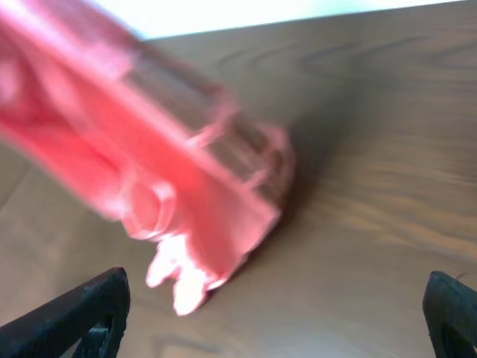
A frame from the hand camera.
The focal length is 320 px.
With depth held fixed, what translation aligns the gripper with the pink cloth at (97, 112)? Reply in plain English. Shift it 13.7 cm left and 1.5 cm up.
Quick check: fingertips to the pink cloth, along the approach axis, how far? Reply in plain English. I'd say 16.8 cm.
